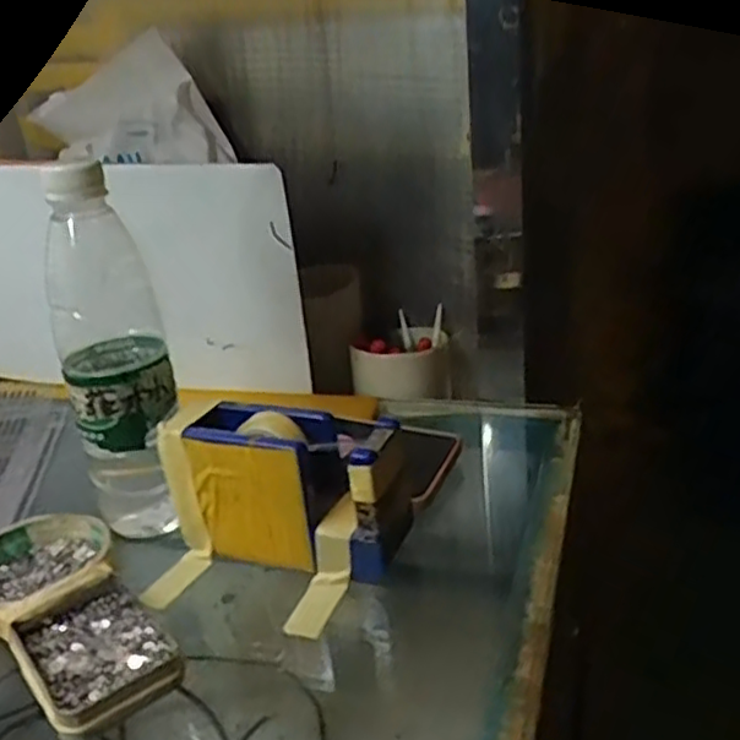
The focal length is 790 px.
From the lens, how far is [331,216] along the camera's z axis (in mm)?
723

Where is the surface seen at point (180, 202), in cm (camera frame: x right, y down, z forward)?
(-14.8, -13.0, 61.4)

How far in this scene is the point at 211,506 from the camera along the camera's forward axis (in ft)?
1.483

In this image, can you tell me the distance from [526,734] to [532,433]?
29.1 cm

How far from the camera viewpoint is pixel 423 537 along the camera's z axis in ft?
2.376

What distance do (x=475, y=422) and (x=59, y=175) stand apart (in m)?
0.357

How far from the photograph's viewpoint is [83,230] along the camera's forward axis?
17.20 inches

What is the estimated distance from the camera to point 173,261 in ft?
2.110

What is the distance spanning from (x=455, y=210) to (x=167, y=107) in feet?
0.869

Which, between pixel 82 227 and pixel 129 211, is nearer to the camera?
pixel 82 227

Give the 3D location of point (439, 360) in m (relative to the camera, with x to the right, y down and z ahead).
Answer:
(0.057, -0.008, 0.645)

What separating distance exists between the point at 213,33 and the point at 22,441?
385 mm

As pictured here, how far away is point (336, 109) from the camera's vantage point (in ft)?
2.223

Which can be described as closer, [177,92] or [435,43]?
[435,43]

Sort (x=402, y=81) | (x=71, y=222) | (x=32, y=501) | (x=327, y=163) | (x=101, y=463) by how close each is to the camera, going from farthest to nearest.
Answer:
1. (x=327, y=163)
2. (x=402, y=81)
3. (x=32, y=501)
4. (x=101, y=463)
5. (x=71, y=222)

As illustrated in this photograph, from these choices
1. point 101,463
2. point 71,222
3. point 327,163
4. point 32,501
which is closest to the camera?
point 71,222

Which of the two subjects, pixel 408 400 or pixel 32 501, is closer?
pixel 32 501

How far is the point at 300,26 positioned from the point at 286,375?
290 mm

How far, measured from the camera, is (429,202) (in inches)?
25.87

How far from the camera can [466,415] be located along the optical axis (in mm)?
629

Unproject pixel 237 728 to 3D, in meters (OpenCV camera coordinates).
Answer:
(-0.095, 0.256, 0.564)

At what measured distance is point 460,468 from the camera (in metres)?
0.670

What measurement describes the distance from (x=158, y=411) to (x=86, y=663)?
0.143 m
